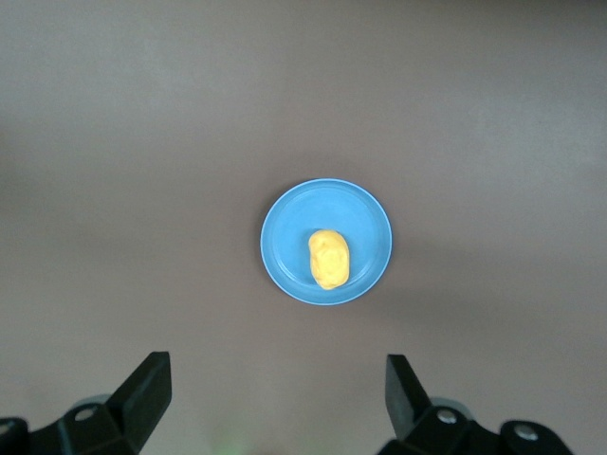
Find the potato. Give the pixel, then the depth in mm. <327, 258>, 531 mm
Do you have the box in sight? no
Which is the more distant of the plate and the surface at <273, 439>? surface at <273, 439>
